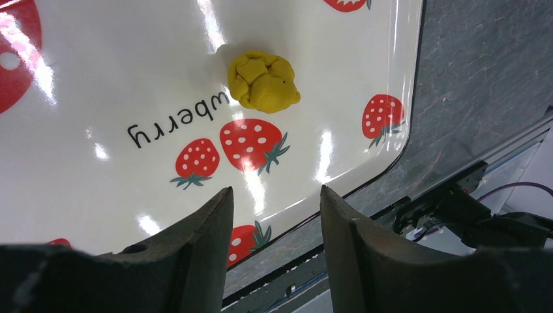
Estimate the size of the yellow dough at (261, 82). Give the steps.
Actual span ≈ 3.9 cm
Opposite edges: (254, 51), (269, 112)
Span in the image = √((269 - 254)² + (112 - 51)²) = 63 px
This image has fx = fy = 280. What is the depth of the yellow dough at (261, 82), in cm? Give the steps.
Distance from the camera = focal length × actual span / span in the image = 280 × 3.9 / 63 = 17.3 cm
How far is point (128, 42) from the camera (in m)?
0.15
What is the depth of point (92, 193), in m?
0.18
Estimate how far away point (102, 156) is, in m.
0.17
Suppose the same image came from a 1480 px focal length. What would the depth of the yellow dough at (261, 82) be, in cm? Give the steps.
Distance from the camera = focal length × actual span / span in the image = 1480 × 3.9 / 63 = 91.6 cm
